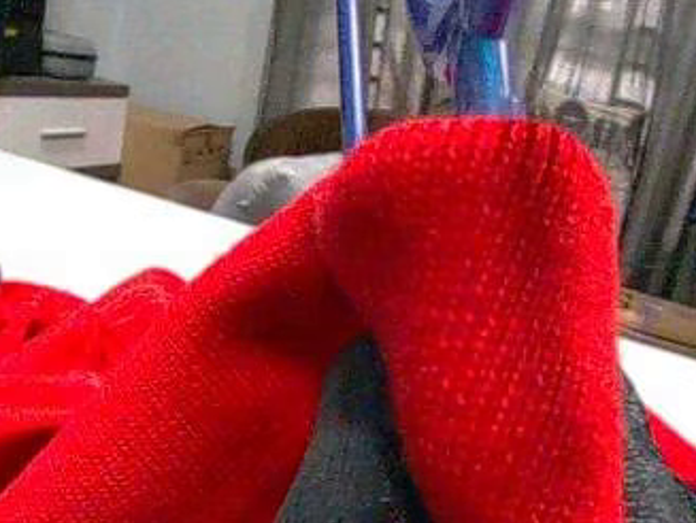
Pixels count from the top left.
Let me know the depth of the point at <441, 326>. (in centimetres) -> 6.0 cm.
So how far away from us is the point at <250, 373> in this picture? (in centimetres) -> 9.4 cm.
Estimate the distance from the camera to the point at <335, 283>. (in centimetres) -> 8.0 cm.
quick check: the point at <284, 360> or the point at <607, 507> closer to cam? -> The point at <607, 507>.
